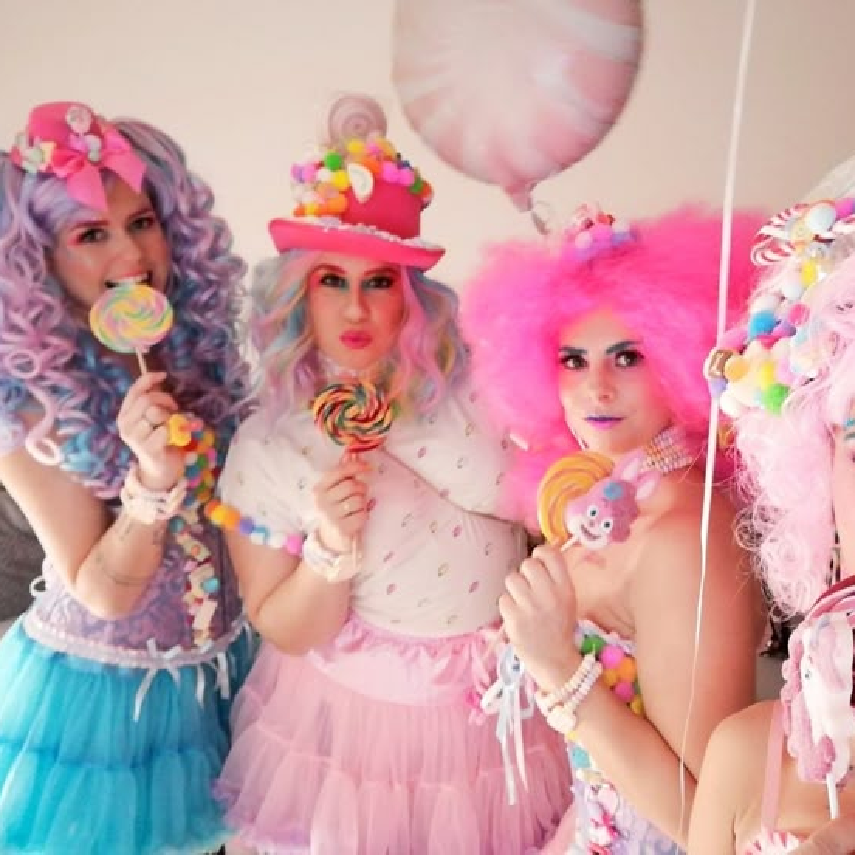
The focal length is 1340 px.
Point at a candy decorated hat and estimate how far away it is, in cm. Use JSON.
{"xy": [358, 194], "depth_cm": 145.1}
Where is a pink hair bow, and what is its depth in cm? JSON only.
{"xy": [76, 151], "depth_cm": 142.2}
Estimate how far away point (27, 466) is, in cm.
144.1
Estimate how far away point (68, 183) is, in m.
1.419
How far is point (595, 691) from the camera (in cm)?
123.0
